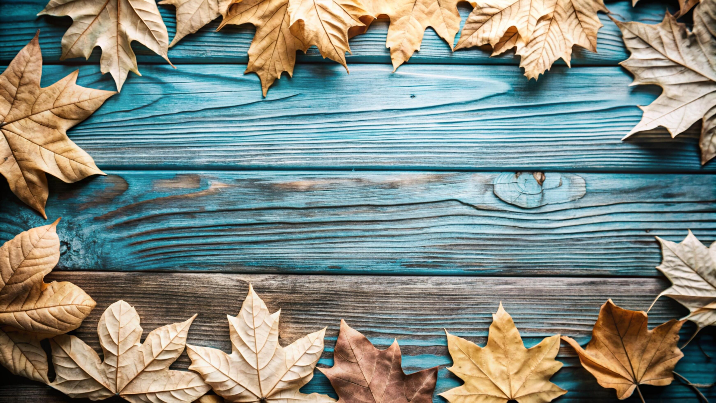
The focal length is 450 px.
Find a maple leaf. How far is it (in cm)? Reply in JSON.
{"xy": [126, 362], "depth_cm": 38.2}
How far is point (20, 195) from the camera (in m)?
0.395
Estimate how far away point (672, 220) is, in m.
0.414
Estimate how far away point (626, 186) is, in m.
0.416
